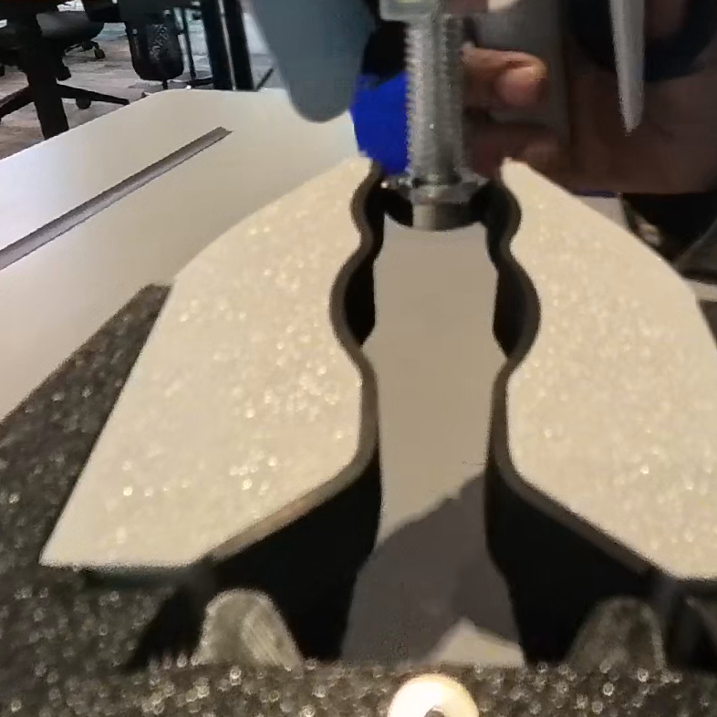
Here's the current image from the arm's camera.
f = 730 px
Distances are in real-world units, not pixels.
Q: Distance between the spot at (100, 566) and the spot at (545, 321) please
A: Approx. 5.3cm.
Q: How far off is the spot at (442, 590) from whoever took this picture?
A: Approx. 27.4cm.
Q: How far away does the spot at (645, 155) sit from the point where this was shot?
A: Approx. 22.6cm.
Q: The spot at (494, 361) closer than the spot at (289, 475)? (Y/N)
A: N.
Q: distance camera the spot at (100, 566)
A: Approx. 7.0cm.
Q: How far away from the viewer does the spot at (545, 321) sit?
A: Approx. 8.9cm.
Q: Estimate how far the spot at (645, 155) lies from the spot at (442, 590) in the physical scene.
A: Approx. 16.6cm.
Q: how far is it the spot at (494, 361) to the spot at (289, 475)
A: Approx. 31.1cm.
